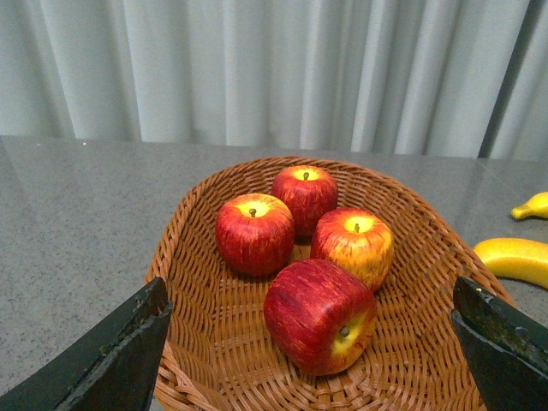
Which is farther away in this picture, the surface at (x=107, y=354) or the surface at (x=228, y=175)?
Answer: the surface at (x=228, y=175)
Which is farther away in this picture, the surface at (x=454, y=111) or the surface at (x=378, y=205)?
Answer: the surface at (x=454, y=111)
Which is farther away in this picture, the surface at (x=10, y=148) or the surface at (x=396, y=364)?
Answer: the surface at (x=10, y=148)
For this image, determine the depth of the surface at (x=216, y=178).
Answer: 37.0 cm
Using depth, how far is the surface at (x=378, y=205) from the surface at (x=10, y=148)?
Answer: 64.8 cm
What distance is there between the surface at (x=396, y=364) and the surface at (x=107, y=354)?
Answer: 22.2 cm
